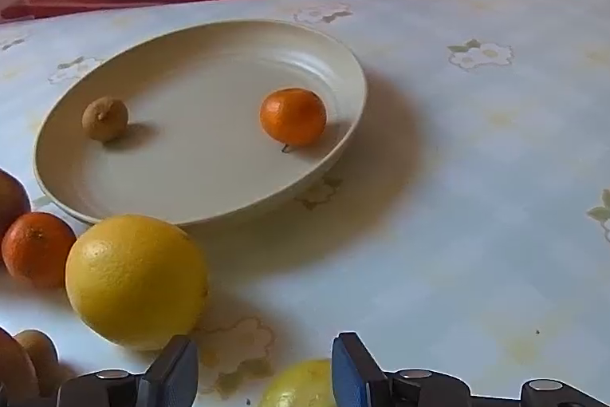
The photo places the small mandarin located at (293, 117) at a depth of 30.9 cm.
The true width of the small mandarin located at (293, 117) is 3.6 cm.
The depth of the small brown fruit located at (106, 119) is 34.8 cm.
